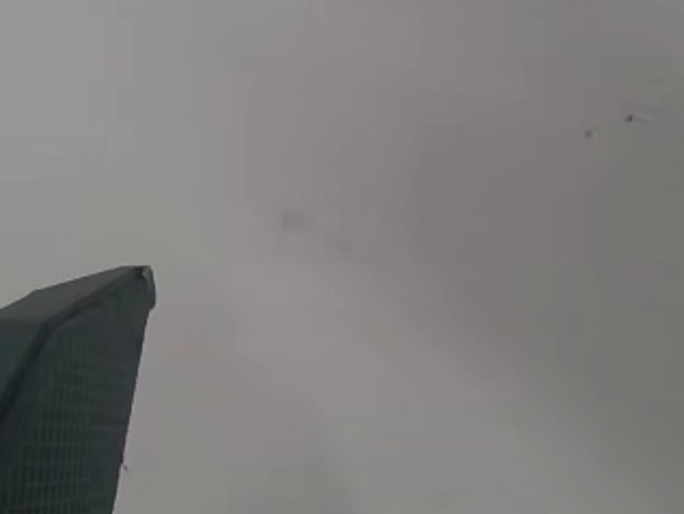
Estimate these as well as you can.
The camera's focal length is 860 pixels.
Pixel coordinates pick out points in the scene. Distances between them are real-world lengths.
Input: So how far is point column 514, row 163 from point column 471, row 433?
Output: Approximately 2.9 inches.
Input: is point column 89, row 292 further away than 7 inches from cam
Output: No.
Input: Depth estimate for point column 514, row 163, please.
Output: Approximately 8.7 inches.
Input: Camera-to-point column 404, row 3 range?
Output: Approximately 9.8 inches.
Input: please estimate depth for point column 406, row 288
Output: Approximately 8.1 inches.
